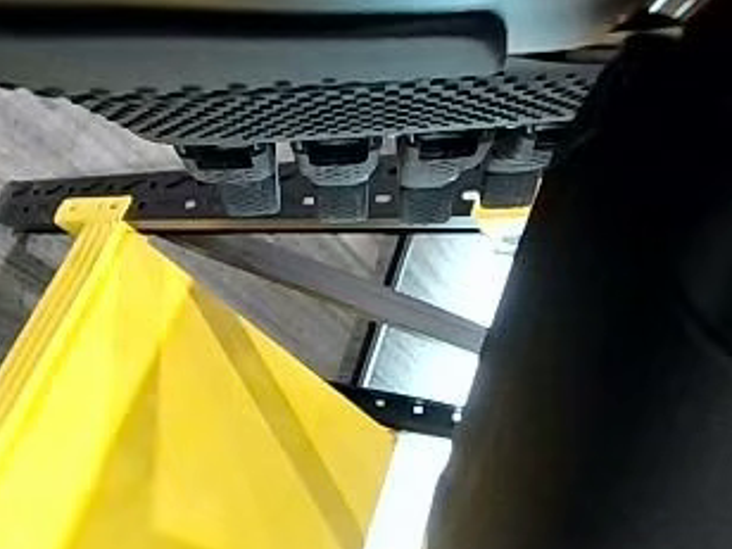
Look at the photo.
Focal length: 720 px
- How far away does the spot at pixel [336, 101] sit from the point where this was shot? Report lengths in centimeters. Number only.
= 8.4
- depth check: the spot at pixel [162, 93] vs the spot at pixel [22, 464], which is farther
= spot at pixel [22, 464]
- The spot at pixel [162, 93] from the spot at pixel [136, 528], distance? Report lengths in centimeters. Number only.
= 60.8
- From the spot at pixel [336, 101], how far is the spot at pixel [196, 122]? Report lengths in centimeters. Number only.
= 2.0
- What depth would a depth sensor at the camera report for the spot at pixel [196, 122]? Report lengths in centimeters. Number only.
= 9.2
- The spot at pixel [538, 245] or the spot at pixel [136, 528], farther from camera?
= spot at pixel [136, 528]
